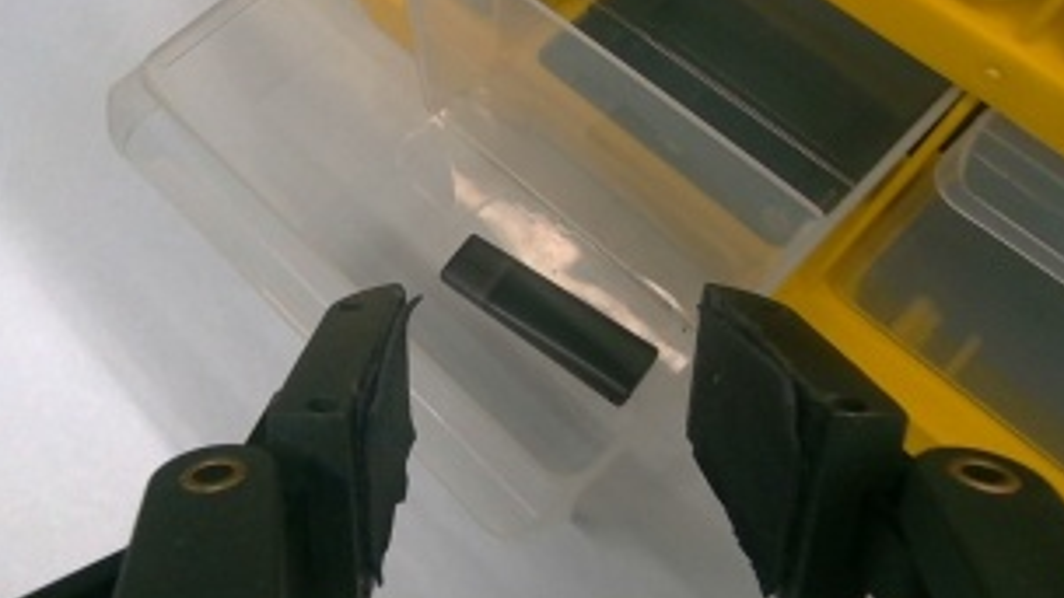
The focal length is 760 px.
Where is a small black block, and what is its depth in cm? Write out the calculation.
Location: (547, 319)
Endpoints: (455, 256), (641, 380)
Apparent size = √((641 − 455)² + (380 − 256)²) = 224 px
Actual size ≈ 6.0 cm
Depth = focal length × actual size / apparent size = 760 × 6.0 / 224 = 20.4 cm
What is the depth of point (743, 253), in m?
0.166
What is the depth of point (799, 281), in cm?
20.9
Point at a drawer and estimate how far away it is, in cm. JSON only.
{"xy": [278, 134], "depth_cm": 26.1}
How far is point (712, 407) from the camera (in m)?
0.100
